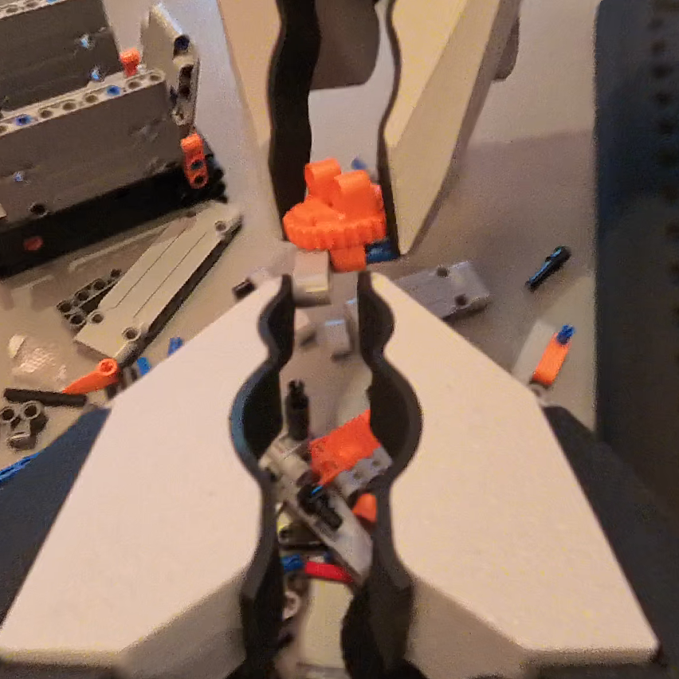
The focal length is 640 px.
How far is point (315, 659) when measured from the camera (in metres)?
0.197

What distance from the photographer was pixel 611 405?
0.782ft

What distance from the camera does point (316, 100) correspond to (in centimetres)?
33.9

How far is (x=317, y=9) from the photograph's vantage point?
0.167 meters

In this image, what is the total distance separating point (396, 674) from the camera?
182 mm

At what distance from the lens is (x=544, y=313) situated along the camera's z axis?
0.271 metres

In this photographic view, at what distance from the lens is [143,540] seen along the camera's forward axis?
0.073 metres

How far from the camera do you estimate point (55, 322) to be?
26.0cm
